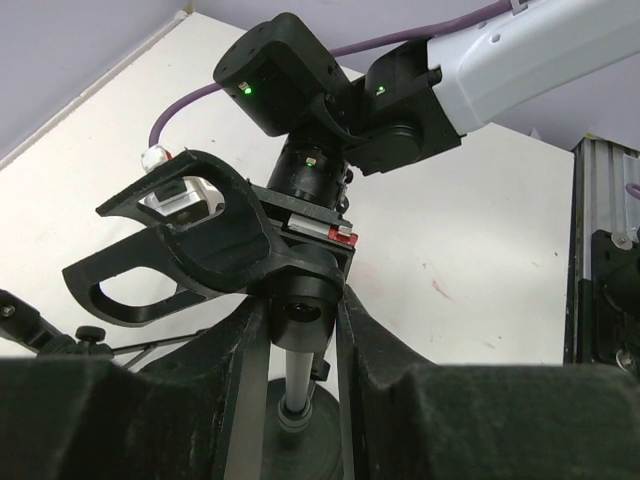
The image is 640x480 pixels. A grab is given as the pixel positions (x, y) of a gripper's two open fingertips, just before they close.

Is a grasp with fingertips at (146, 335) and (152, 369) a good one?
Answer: Yes

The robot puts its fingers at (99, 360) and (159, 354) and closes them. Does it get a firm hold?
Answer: No

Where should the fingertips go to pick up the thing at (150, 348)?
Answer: [[133, 327], [154, 376]]

